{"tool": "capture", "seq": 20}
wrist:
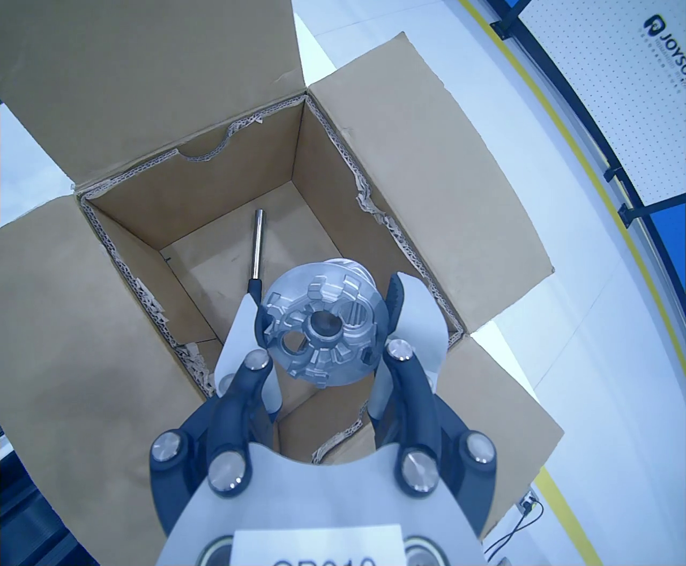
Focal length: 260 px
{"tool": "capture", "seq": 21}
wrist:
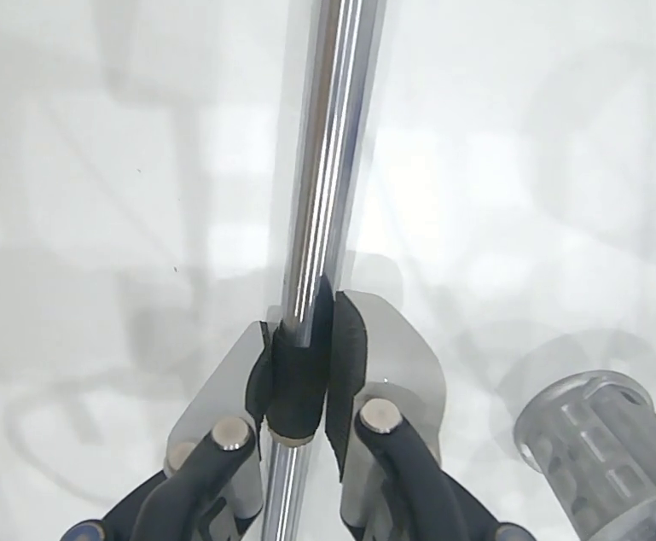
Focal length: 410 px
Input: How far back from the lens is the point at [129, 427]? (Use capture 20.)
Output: 18.0 cm
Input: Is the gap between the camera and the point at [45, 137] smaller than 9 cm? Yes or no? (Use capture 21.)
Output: no
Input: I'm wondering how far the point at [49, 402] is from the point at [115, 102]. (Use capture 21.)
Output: 11.3 cm
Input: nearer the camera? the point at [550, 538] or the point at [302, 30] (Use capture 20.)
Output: the point at [302, 30]
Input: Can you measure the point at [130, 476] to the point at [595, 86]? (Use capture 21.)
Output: 21.2 cm
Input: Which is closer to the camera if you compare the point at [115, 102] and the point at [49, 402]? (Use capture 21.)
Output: the point at [115, 102]
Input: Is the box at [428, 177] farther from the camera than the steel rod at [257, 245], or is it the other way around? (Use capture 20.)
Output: the steel rod
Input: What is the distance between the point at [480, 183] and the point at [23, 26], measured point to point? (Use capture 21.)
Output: 14.0 cm
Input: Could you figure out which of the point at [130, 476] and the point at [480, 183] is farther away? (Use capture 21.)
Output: the point at [130, 476]
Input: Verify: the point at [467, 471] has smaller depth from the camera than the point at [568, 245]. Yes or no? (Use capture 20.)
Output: yes
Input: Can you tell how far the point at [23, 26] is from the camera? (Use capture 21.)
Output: 11.6 cm
